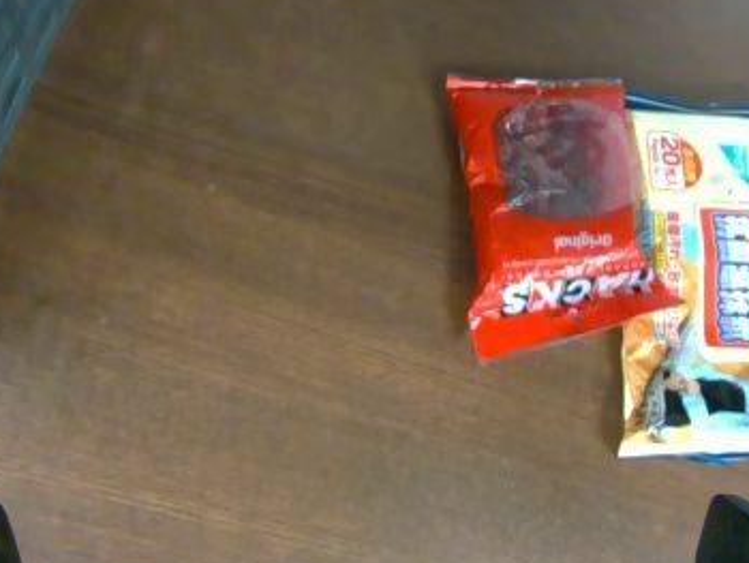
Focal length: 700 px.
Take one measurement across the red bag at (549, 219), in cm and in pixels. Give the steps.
True span ≈ 15.3 cm
Edges: (513, 79), (579, 331)
Span in pixels = √((579 - 513)² + (331 - 79)²) = 260 px
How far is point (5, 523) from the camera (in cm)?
9.3
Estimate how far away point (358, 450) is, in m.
0.370
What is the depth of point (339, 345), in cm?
37.8
